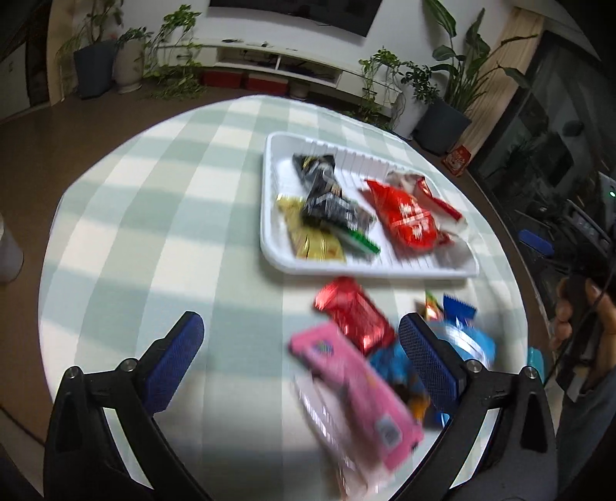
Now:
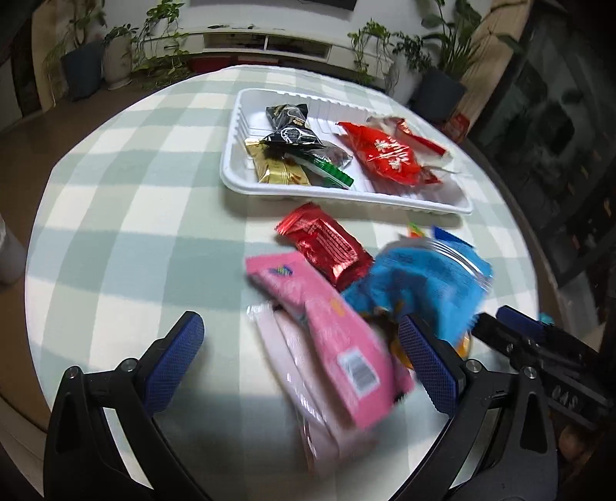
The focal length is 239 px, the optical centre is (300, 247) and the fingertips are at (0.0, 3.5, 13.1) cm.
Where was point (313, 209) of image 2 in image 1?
[347, 284]
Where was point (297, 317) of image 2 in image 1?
[337, 388]
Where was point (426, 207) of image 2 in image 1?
[441, 276]
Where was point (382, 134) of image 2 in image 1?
[405, 195]
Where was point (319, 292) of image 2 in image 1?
[357, 369]
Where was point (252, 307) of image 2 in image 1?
[295, 377]
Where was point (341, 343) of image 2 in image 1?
[376, 411]
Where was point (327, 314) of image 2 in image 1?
[363, 387]
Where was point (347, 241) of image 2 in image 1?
[376, 317]
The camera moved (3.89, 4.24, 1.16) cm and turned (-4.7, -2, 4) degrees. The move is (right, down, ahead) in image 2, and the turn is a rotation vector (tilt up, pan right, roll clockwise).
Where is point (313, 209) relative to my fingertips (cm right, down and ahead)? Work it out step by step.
Same point in image 1: (347, 284)
Lens distortion: small
Without the rotation = (347, 284) rotated by (4.7, 2, -4) degrees = (357, 261)
Shift in y = 261 - 209 = 52 px
Pixels from centre = 261 - 247 = 14 px
Depth = (focal length · move down - pixels from centre · move ahead) / shift = (239 · 4.24 - 14 · 1.16) / 52 = (1013.36 - 16.24) / 52 = 997.12 / 52 = 19.2 cm
Right of the camera = (x - centre x) · depth / focal length = (313 - 300) · 19.2 / 239 = 1.0 cm
Down from the camera = (y - centre y) · depth / focal length = (209 - 247) · 19.2 / 239 = -3.1 cm
Offset = (right, down, depth) - fingertips = (1.0, -3.1, 19.2) - (0.0, 3.5, 13.1) = (1.0, -6.6, 6.1) cm
Is that point where the fingertips would close? no
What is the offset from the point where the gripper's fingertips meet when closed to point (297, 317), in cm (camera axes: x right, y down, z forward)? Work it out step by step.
Same point in image 1: (337, 388)
Lens distortion: too large to triangulate
Estimated depth ≈ 14.0 cm
Right of the camera ≈ -0.2 cm
Down from the camera ≈ 4.3 cm
Offset = (right, down, depth) - fingertips = (-0.2, 4.3, 14.0) - (0.0, 3.5, 13.1) = (-0.2, 0.8, 0.9) cm
Is that point where the fingertips would close? maybe
